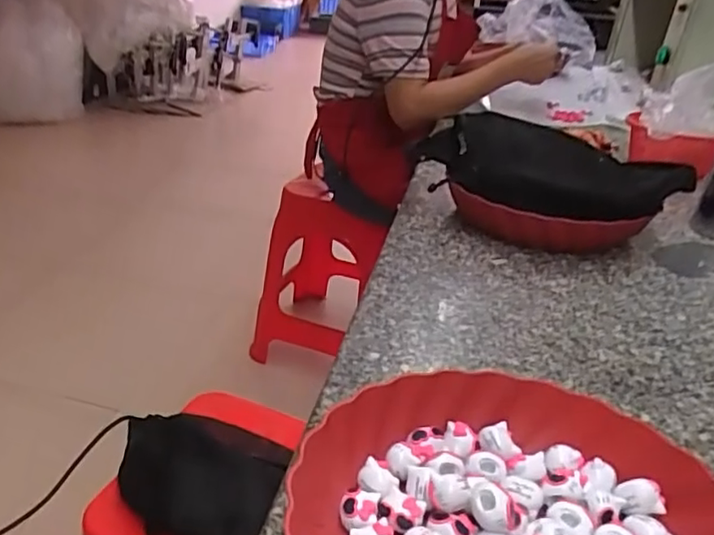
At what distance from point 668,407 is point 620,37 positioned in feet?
5.158

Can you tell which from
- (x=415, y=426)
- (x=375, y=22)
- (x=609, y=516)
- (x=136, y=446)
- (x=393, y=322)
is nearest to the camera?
(x=609, y=516)

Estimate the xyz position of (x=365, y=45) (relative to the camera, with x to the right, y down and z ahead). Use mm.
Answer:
(10, -448, 1318)

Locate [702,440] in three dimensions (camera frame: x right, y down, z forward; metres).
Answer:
(0.251, 0.129, 0.476)

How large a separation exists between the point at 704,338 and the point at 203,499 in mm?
521

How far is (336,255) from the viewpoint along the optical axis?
213.7 centimetres

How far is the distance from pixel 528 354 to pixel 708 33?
0.850 m

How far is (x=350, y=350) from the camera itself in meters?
0.528

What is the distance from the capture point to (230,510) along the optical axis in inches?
24.55

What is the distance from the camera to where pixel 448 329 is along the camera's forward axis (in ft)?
1.893

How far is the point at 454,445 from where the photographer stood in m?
0.409

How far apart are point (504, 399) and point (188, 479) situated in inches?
15.82

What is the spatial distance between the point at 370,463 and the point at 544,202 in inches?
17.38

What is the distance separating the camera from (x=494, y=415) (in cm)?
42.7

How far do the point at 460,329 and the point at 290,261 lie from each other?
1369 mm

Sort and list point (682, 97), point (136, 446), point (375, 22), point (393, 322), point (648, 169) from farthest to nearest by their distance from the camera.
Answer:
1. point (375, 22)
2. point (682, 97)
3. point (648, 169)
4. point (136, 446)
5. point (393, 322)

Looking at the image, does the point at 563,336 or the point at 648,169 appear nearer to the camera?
the point at 563,336

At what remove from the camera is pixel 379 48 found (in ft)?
4.139

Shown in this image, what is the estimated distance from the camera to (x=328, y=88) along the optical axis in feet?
4.834

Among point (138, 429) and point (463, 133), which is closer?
point (138, 429)

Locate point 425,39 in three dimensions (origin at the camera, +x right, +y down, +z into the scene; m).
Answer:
(0.123, -0.430, 1.247)

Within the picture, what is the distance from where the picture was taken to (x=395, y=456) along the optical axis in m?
0.386

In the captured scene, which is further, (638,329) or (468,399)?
(638,329)
